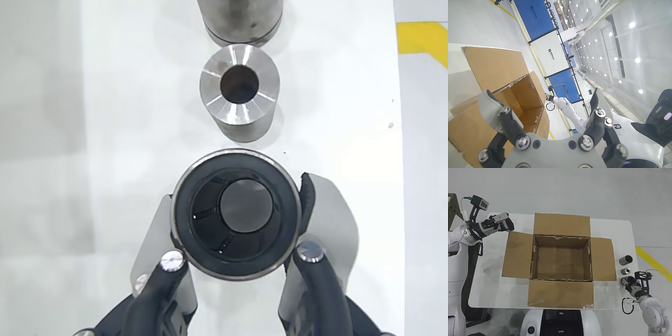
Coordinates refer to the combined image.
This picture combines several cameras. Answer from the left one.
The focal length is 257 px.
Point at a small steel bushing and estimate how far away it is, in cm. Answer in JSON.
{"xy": [240, 89], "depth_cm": 12.0}
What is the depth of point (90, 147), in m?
0.179
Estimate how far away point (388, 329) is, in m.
0.165
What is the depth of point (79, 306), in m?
0.183
